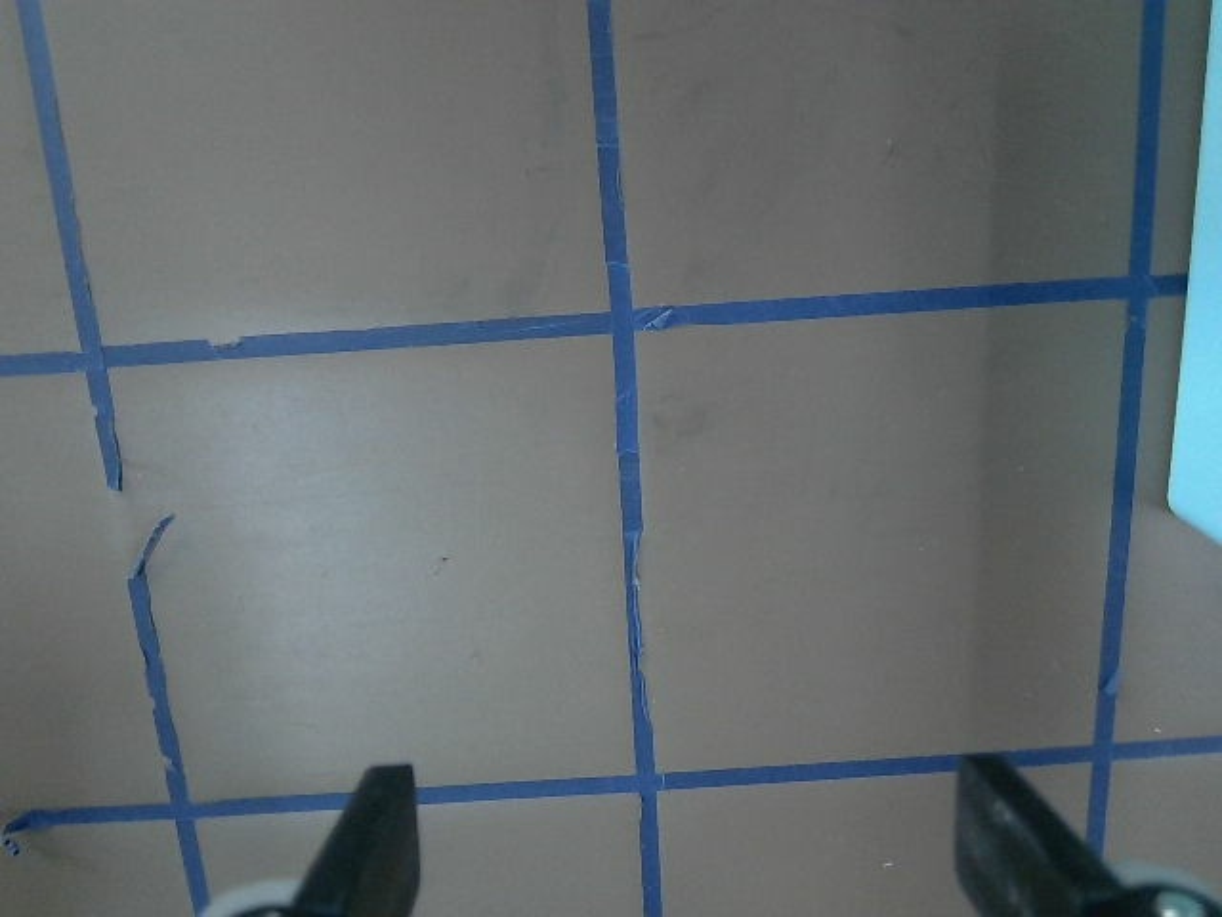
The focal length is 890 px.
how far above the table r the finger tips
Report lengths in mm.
270

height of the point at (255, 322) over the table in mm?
0

